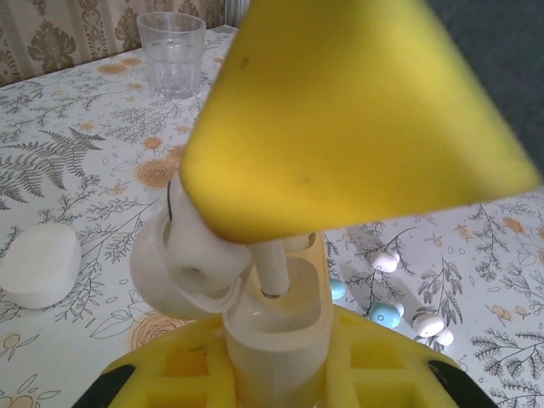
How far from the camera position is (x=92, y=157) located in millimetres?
337

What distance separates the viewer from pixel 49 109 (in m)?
0.393

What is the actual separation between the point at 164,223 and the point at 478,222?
0.369m

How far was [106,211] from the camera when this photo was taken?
28.7 centimetres

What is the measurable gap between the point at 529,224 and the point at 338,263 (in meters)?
0.234

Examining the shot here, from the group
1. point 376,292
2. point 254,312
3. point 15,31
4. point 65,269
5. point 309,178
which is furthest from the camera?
point 15,31

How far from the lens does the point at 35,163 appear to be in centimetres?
31.9

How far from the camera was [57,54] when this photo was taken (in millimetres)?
474

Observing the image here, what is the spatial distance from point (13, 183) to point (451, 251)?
40.7cm

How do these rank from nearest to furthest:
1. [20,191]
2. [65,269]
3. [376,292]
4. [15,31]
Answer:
[65,269], [376,292], [20,191], [15,31]

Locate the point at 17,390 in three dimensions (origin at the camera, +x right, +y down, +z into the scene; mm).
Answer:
(-142, 103, 182)

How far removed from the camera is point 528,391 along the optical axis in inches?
8.65

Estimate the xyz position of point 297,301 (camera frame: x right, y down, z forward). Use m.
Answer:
(0.004, 0.019, 0.064)

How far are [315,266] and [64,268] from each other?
0.678 feet

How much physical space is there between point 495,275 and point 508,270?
18mm

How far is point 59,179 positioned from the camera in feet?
1.009

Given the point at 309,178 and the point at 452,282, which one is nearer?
the point at 309,178

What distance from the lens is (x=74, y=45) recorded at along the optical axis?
1.602 feet

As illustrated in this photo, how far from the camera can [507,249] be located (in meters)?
0.319

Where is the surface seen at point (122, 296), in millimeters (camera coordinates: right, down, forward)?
(-107, 64, 231)

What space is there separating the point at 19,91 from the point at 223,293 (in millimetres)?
499

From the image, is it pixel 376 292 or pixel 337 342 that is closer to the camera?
pixel 337 342

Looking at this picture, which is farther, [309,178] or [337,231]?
[337,231]
